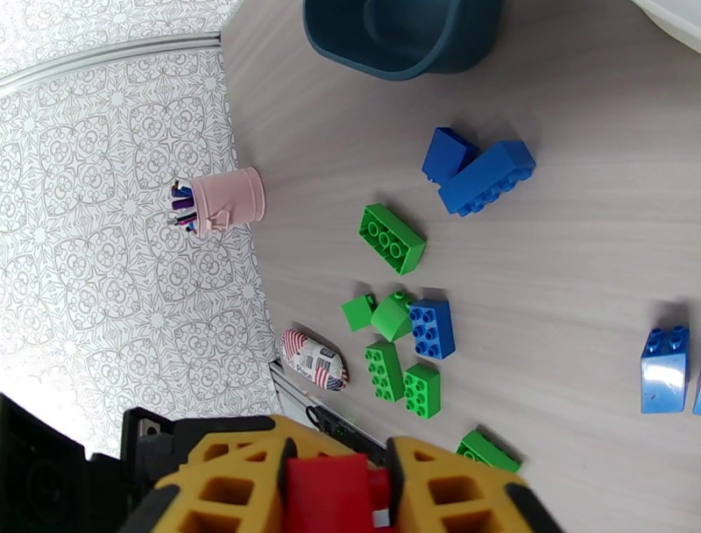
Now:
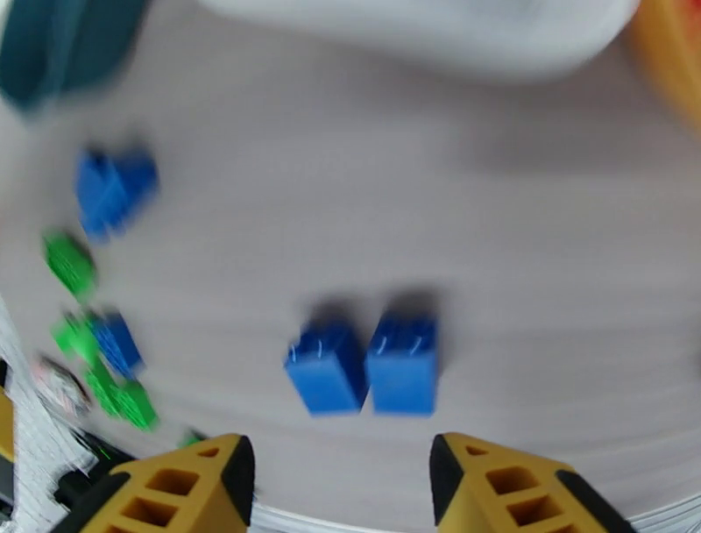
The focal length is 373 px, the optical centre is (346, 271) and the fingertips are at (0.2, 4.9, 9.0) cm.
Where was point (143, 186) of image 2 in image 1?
[526, 164]
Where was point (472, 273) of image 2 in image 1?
out of view
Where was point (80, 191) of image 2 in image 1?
[427, 165]
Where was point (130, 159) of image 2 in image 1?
[510, 141]
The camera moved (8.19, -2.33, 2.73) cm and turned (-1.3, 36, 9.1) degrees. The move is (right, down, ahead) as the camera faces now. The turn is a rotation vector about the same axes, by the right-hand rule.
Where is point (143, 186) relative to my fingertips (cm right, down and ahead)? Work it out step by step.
In image 1: (526, 164)
Lens distortion: too large to triangulate
Estimated depth ≈ 19.1 cm
Right of the camera ≈ -12.1 cm
Down from the camera ≈ -5.1 cm
From the fingertips = (right, down, depth) − fingertips = (-12.1, -5.1, 19.1) − (0.2, 4.9, 9.0) = (-12.3, -10.0, 10.1) cm
Between the fingers? no
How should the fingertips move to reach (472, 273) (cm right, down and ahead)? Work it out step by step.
In image 1: out of view, so can't triangulate
Estimated depth ≈ 16.9 cm
Right of the camera ≈ 6.0 cm
Down from the camera ≈ 0.1 cm
From the fingertips = (right, down, depth) − fingertips = (6.0, 0.1, 16.9) − (0.2, 4.9, 9.0) = (5.8, -4.8, 7.9) cm
Between the fingers? no
